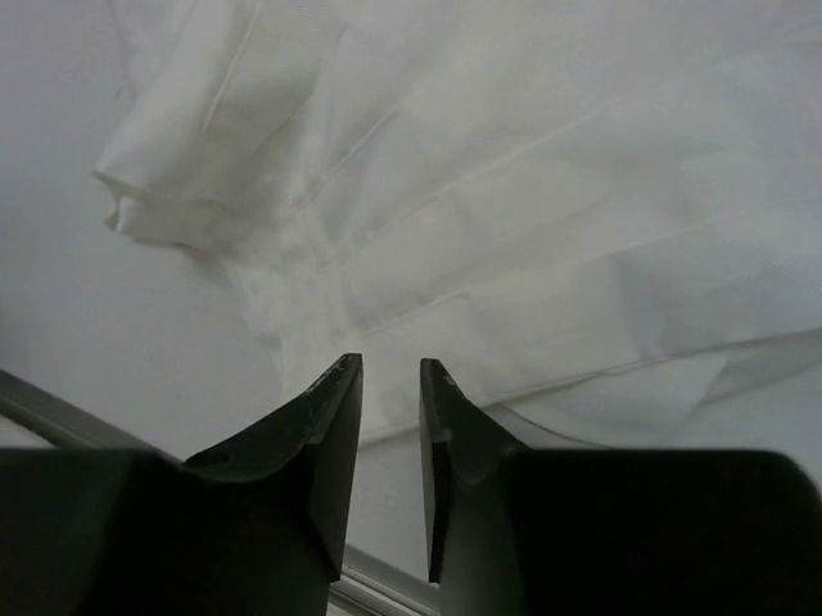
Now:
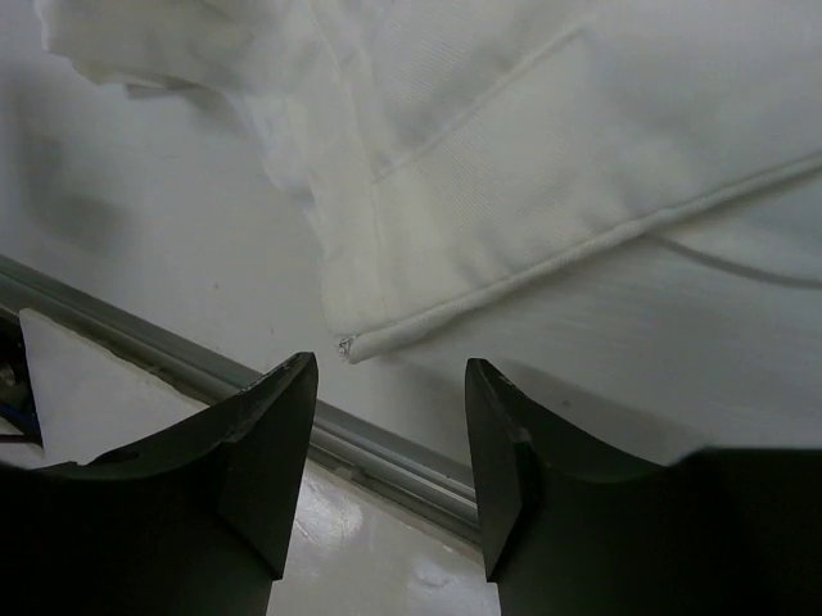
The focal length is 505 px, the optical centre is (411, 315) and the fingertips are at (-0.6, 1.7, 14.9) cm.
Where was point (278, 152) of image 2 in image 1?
[258, 308]
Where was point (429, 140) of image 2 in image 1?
[372, 329]
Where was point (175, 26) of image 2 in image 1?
[200, 216]
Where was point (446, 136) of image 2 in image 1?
[384, 329]
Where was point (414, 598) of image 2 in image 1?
out of view
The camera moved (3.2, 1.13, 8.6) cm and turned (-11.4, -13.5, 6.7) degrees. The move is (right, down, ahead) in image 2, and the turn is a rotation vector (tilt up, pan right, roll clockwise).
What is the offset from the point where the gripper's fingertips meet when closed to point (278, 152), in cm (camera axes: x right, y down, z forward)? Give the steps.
In image 1: (258, 308)
Lens distortion: small
Without the rotation = (258, 308) rotated by (11.4, 13.5, -6.7) degrees = (374, 219)
Shift in x = 374 − 278 = 96 px
Pixels from centre = 374 − 411 = -37 px
Depth = (focal length × move right − pixels from centre × move ahead) / shift = (505 × 3.2 − (-37) × 8.6) / 96 = (1616 − (-318.2)) / 96 = 1934.2 / 96 = 20.1 cm
Right of the camera = (x − centre x) × depth / focal length = (278 − 411) × 20.1 / 505 = -5.3 cm
Down from the camera = (y − centre y) × depth / focal length = (152 − 315) × 20.1 / 505 = -6.5 cm
Offset = (right, down, depth) − fingertips = (-5.3, -6.5, 20.1) − (-0.6, 1.7, 14.9) = (-4.7, -8.2, 5.2) cm
Between the fingers? no
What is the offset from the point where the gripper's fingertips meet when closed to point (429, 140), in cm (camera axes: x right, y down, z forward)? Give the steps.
In image 1: (372, 329)
Lens distortion: small
Without the rotation = (372, 329) rotated by (11.4, 13.5, -6.7) degrees = (488, 225)
Shift in y = 225 − 140 = 85 px
Pixels from centre = 225 − 315 = -90 px
Depth = (focal length × move down − pixels from centre × move ahead) / shift = (505 × 1.13 − (-90) × 8.6) / 85 = (570.65 − (-774)) / 85 = 1344.65 / 85 = 15.8 cm
Right of the camera = (x − centre x) × depth / focal length = (429 − 411) × 15.8 / 505 = 0.6 cm
Down from the camera = (y − centre y) × depth / focal length = (140 − 315) × 15.8 / 505 = -5.5 cm
Offset = (right, down, depth) − fingertips = (0.6, -5.5, 15.8) − (-0.6, 1.7, 14.9) = (1.2, -7.2, 0.9) cm
Between the fingers? no
